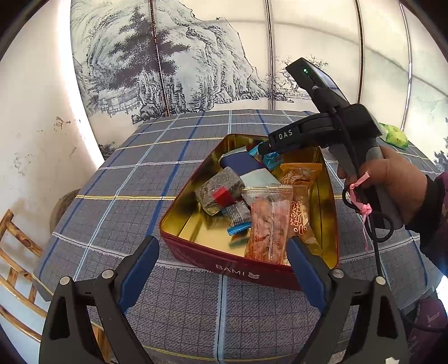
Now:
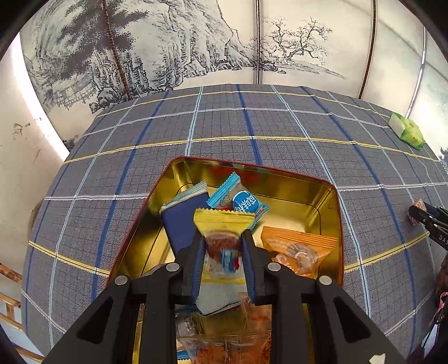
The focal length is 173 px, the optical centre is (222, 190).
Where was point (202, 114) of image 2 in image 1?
[234, 125]
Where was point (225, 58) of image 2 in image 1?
[247, 90]
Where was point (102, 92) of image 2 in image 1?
[145, 107]
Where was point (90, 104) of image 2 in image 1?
[132, 116]
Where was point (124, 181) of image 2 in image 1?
[184, 155]
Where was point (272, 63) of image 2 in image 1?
[283, 94]
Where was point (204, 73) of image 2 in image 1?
[231, 101]
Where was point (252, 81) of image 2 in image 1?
[267, 108]
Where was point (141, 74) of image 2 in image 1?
[181, 96]
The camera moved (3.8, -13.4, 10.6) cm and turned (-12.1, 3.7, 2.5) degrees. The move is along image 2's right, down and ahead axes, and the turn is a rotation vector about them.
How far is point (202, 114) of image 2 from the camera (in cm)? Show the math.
In image 1: (234, 125)
Lens distortion: too large to triangulate
Estimated depth ≈ 33.1 cm
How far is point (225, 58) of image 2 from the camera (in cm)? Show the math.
In image 1: (247, 90)
Lens distortion: too large to triangulate
Estimated depth ≈ 46.5 cm
